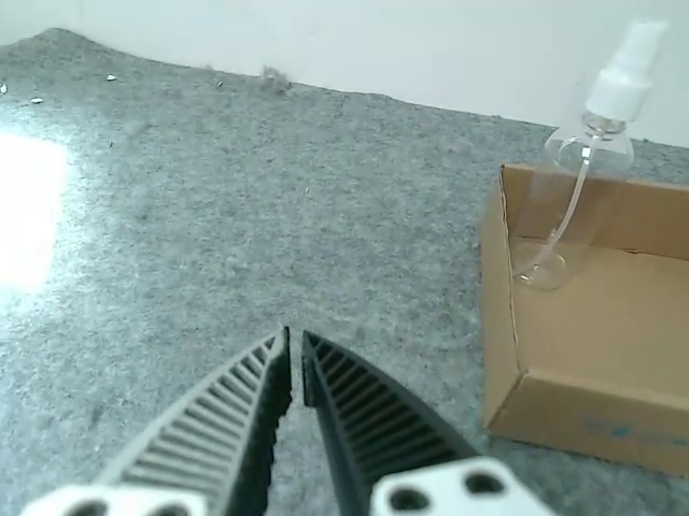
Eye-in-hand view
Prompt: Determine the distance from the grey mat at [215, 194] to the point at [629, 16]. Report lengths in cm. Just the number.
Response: 33.2

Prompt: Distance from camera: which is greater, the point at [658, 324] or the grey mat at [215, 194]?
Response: grey mat at [215, 194]

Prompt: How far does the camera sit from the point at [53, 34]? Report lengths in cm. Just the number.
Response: 48.3

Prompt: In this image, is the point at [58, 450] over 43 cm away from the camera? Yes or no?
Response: no

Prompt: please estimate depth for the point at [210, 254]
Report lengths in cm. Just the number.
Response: 29.9

